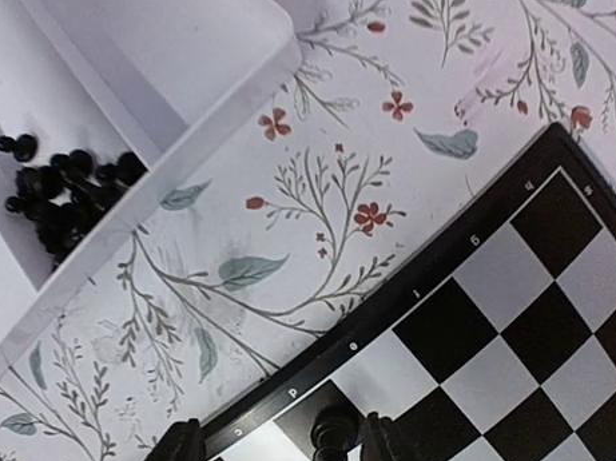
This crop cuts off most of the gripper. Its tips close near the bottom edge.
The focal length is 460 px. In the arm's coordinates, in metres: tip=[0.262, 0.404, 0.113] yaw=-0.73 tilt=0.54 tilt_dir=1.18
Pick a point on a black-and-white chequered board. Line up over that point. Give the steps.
Black-and-white chequered board: at (529, 346)
Going straight down, the gripper lands at: (320, 351)
Error right in the picture ≈ 0.087 m
Error up in the picture ≈ -0.001 m
Picture right, in the arm's axes = (cos(yaw), sin(yaw)) = (cos(-0.73), sin(-0.73)) = (0.745, -0.667)
Picture up, in the arm's axes = (-sin(yaw), cos(yaw)) = (0.667, 0.745)
Move = error right × picture right + error up × picture up = 0.087 × (0.745, -0.667) + (-0.001) × (0.667, 0.745) = (0.064, -0.059) m
New position = tip + move = (0.262, 0.404) + (0.064, -0.059) = (0.326, 0.345) m
Length of the move = √(0.064² + (-0.059)²) = 0.087 m
Lined up to begin with (within 0.02 m)? 0.087 ≥ 0.02, so no
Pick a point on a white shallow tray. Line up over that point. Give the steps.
White shallow tray: at (60, 15)
Going straight down, the gripper lands at: (320, 351)
Error right in the picture ≈ -0.141 m
Error up in the picture ≈ 0.172 m
Picture right, in the arm's axes = (cos(yaw), sin(yaw)) = (cos(-0.73), sin(-0.73)) = (0.745, -0.667)
Picture up, in the arm's axes = (-sin(yaw), cos(yaw)) = (0.667, 0.745)
Move = error right × picture right + error up × picture up = -0.141 × (0.745, -0.667) + 0.172 × (0.667, 0.745) = (0.010, 0.222) m
New position = tip + move = (0.262, 0.404) + (0.010, 0.222) = (0.272, 0.626) m
Length of the move = √(0.010² + 0.222²) = 0.222 m
Lined up to begin with (within 0.02 m)? 0.222 ≥ 0.02, so no
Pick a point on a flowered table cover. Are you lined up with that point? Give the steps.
Flowered table cover: at (473, 16)
Going straight down, the gripper lands at: (320, 351)
Error right in the picture ≈ 0.075 m
Error up in the picture ≈ 0.144 m
Picture right, in the arm's axes = (cos(yaw), sin(yaw)) = (cos(-0.73), sin(-0.73)) = (0.745, -0.667)
Picture up, in the arm's axes = (-sin(yaw), cos(yaw)) = (0.667, 0.745)
Move = error right × picture right + error up × picture up = 0.075 × (0.745, -0.667) + 0.144 × (0.667, 0.745) = (0.152, 0.057) m
New position = tip + move = (0.262, 0.404) + (0.152, 0.057) = (0.414, 0.461) m
Length of the move = √(0.152² + 0.057²) = 0.162 m
Lined up (within 0.02 m)? 0.162 ≥ 0.02, so no
